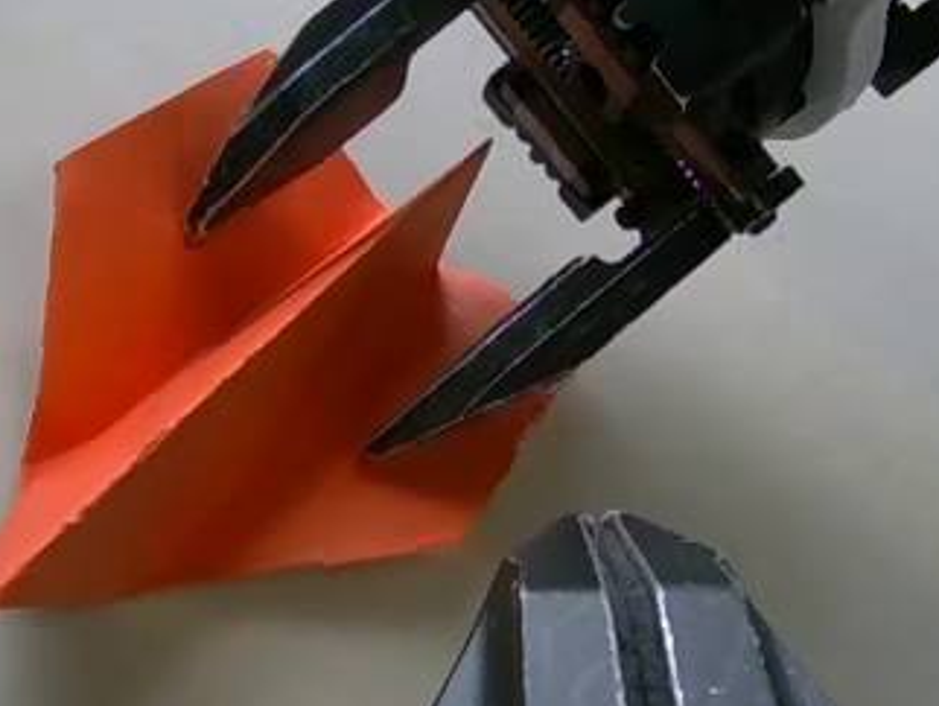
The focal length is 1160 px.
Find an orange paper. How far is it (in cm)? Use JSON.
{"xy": [223, 377], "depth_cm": 18.2}
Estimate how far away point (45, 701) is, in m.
0.171
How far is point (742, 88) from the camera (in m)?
0.193
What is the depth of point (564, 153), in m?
0.218
